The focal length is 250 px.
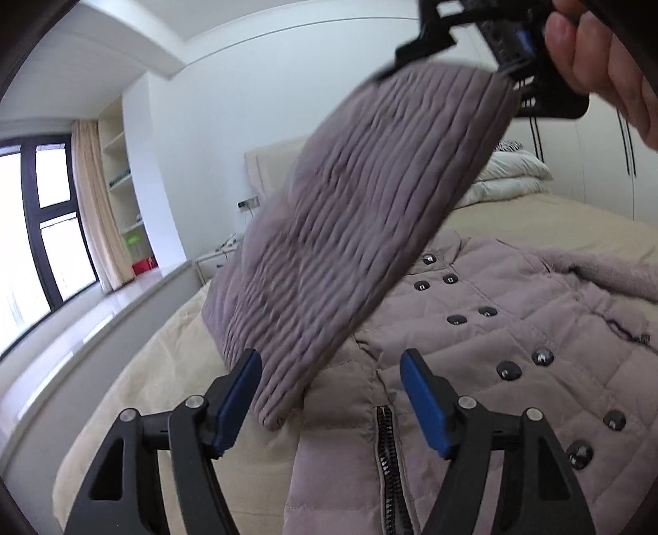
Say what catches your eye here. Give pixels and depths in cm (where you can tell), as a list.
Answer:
- black zip [386,452]: 17.0 cm
- lifted sleeve [354,230]

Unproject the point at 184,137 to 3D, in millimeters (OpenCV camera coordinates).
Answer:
(-1327, -1344, 1738)

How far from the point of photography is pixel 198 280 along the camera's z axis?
1.879 metres

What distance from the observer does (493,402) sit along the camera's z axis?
0.180 meters

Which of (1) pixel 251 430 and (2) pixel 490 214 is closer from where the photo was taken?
(1) pixel 251 430

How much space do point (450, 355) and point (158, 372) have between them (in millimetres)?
460

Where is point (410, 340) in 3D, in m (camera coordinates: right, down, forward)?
(0.100, 0.070, 0.295)

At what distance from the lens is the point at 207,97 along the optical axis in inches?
63.81

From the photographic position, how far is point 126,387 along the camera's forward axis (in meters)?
0.314

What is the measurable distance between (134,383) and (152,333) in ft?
3.801

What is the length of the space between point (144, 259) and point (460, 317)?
2.558m

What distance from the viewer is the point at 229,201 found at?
79.71 inches

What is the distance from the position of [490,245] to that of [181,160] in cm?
235.9

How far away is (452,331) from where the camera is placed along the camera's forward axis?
292 mm

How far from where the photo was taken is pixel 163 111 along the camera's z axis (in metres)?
1.481

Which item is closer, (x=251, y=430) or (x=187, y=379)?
(x=251, y=430)

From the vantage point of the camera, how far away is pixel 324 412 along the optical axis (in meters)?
0.227

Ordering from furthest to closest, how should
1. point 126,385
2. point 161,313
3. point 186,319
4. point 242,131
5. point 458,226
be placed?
point 242,131 > point 161,313 > point 458,226 > point 186,319 > point 126,385
